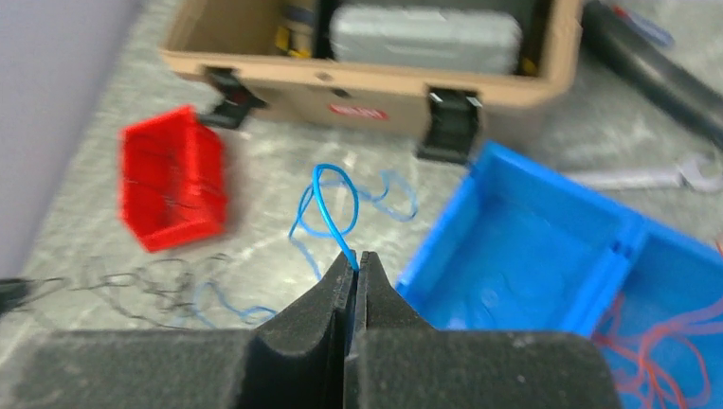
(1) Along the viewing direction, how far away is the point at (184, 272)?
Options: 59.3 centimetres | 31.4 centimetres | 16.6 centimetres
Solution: 59.3 centimetres
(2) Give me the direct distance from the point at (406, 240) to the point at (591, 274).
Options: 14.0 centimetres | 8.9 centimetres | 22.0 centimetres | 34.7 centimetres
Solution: 22.0 centimetres
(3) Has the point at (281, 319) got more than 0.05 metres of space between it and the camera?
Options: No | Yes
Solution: Yes
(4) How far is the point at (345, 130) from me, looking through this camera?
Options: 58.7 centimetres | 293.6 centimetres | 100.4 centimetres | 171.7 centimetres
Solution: 58.7 centimetres
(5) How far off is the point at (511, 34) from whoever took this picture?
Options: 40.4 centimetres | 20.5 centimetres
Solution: 40.4 centimetres
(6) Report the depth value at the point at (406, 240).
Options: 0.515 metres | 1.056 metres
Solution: 0.515 metres
